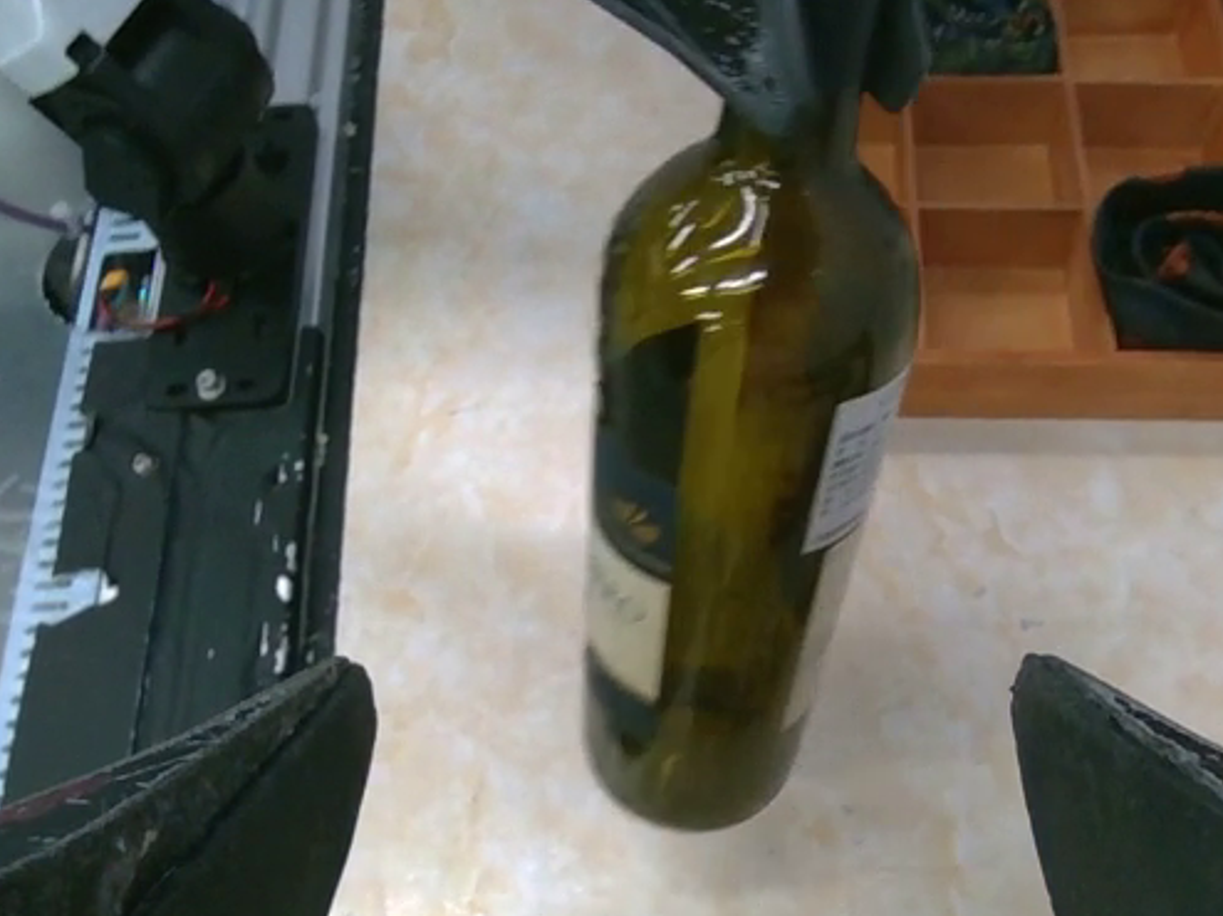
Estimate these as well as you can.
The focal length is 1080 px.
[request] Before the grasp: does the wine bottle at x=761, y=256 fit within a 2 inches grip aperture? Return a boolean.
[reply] False
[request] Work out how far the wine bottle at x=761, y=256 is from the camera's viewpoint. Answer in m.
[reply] 0.219 meters
